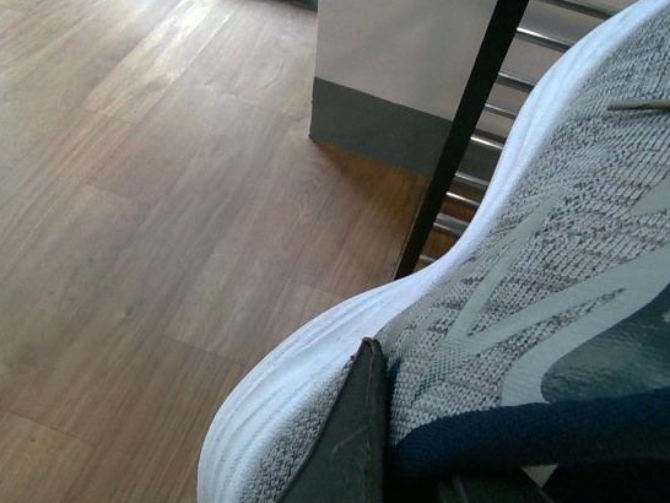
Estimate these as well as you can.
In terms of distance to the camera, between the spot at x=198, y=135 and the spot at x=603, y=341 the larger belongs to the spot at x=198, y=135.
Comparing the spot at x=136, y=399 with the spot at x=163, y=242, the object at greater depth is the spot at x=163, y=242.
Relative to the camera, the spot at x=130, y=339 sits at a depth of 64.0cm.
